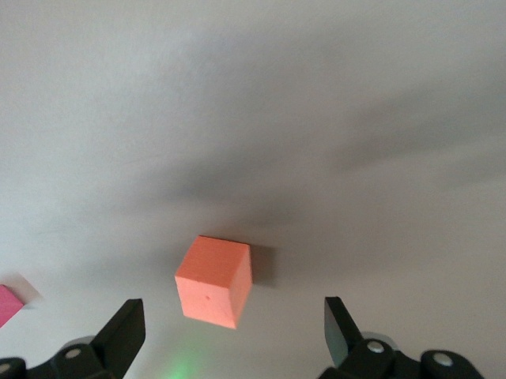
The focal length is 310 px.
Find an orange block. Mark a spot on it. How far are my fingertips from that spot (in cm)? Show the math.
Where the fingertips would meet: at (234, 302), depth ~ 16.4 cm
Orange block: at (215, 281), depth ~ 29.1 cm
Ahead = object depth - fingertip depth = 29.1 - 16.4 = 12.7 cm
Right of the fingertips ~ -2.7 cm
Down from the fingertips ~ 2.7 cm
Total distance = sqrt(ahead**2 + right**2 + down**2) = sqrt(12.7**2 + (-2.7)**2 + 2.7**2) = 13.3 cm
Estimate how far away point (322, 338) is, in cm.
38.1
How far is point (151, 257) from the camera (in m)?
0.399
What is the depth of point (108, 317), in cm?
52.7
